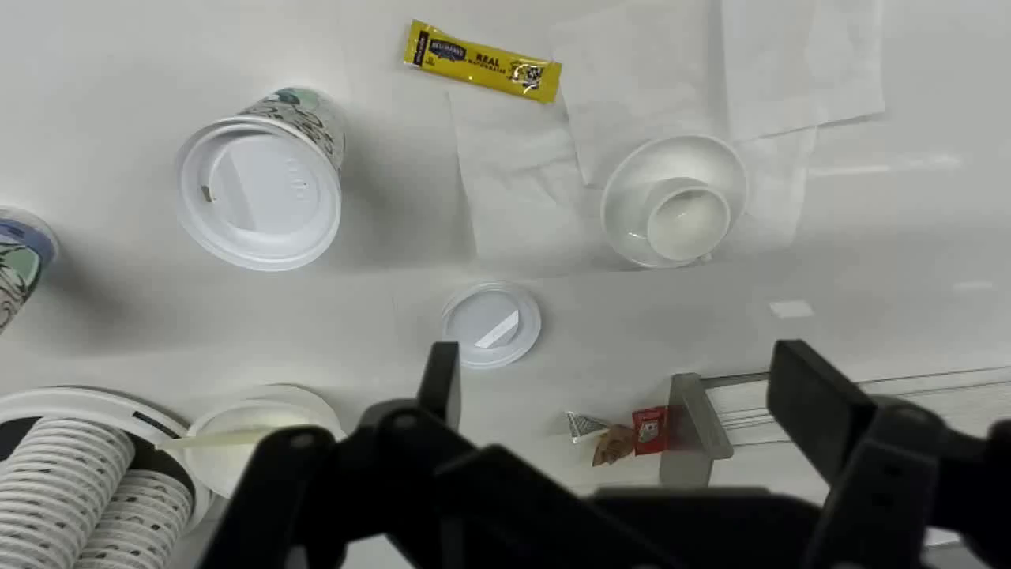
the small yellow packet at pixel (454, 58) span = 10.9 centimeters
